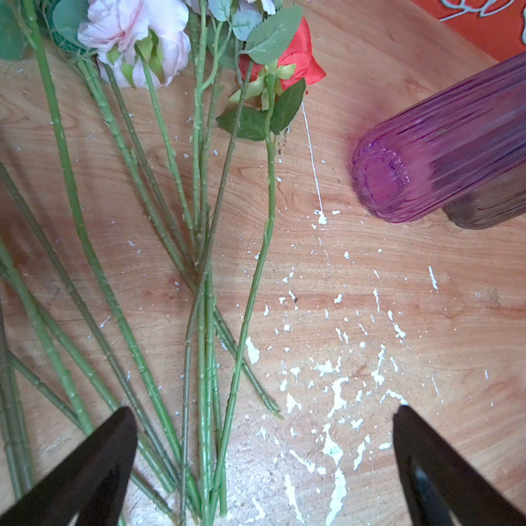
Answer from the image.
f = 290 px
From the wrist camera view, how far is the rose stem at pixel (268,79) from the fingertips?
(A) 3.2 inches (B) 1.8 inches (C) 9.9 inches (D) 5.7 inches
(C)
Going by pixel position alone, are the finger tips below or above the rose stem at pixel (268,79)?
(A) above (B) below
(B)
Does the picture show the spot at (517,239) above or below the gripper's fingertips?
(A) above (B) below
(A)
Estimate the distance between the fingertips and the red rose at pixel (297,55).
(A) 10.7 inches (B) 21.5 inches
(A)
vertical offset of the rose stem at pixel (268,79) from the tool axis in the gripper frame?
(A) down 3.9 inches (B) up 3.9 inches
(B)
